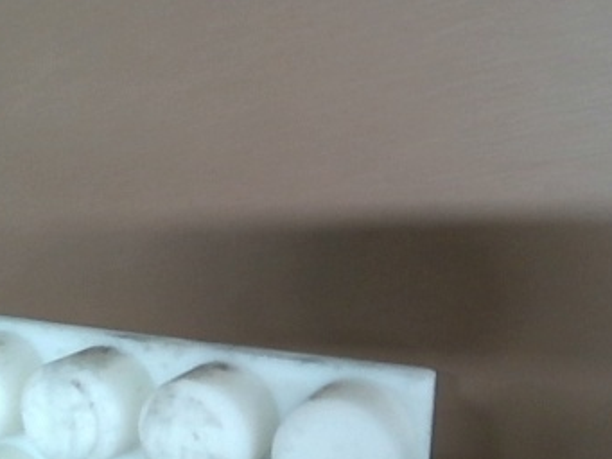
Operator: What's the additional depth of point (318, 77) compared with point (338, 424)?
A: 0.9 centimetres
B: 1.6 centimetres
C: 3.0 centimetres
Robot: C
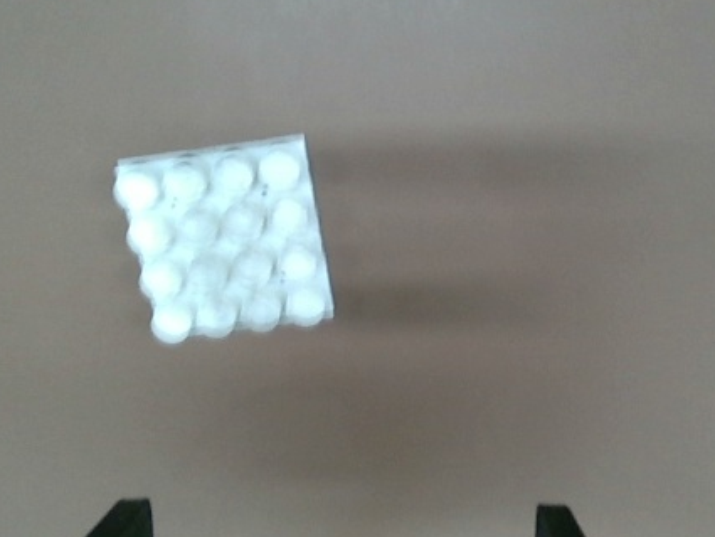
Operator: What's the additional depth of point (132, 490) compared with point (549, 118)?
A: 3.7 centimetres
B: 11.1 centimetres
C: 6.4 centimetres
Robot: B
